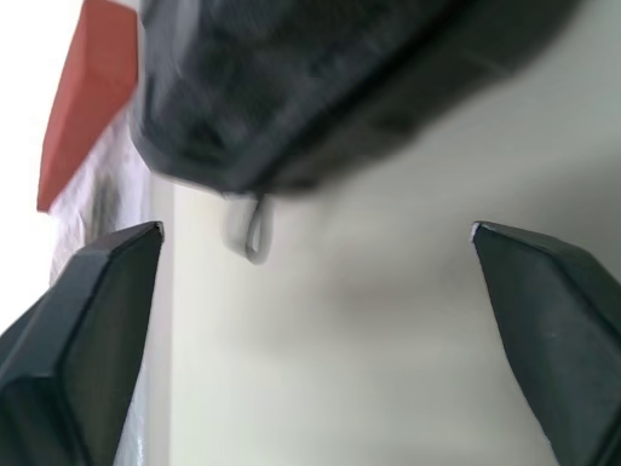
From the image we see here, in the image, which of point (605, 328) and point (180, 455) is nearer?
point (605, 328)

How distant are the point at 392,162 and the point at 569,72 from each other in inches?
1.91

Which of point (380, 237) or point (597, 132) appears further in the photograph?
point (380, 237)

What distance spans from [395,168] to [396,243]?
0.069 feet

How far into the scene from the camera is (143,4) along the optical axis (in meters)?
0.17

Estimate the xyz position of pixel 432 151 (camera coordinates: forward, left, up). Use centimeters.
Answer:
(12.5, -3.1, 2.1)

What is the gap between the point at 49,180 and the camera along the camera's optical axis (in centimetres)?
50.7

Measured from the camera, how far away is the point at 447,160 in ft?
0.40

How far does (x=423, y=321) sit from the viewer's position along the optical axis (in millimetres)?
121

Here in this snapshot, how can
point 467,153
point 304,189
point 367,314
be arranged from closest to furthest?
point 467,153, point 367,314, point 304,189

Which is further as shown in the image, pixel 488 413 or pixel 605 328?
pixel 488 413

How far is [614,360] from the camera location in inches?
2.55

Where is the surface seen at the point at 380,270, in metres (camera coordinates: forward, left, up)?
(0.135, -0.019, -0.010)

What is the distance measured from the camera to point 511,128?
4.31 inches

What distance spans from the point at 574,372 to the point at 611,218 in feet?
0.11

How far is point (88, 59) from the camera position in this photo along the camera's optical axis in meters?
0.40

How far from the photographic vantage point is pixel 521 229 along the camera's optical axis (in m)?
0.10

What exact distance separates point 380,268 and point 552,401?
0.06 m

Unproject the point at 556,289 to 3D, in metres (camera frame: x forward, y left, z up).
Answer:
(0.076, -0.038, -0.009)

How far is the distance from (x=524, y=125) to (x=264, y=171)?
0.250ft

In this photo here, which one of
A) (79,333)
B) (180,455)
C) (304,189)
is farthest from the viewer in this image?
(180,455)

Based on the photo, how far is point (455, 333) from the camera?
0.11 metres

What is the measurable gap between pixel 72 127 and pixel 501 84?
441 millimetres
